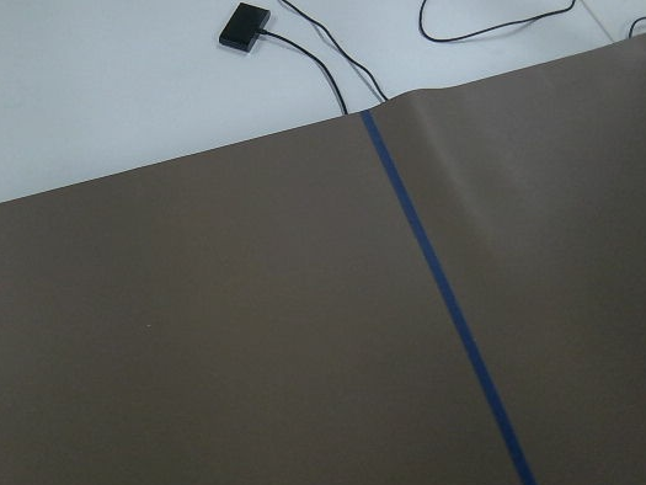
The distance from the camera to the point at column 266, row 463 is 0.431m.
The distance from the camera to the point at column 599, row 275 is 0.512m.
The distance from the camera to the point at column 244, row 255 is 0.504m.
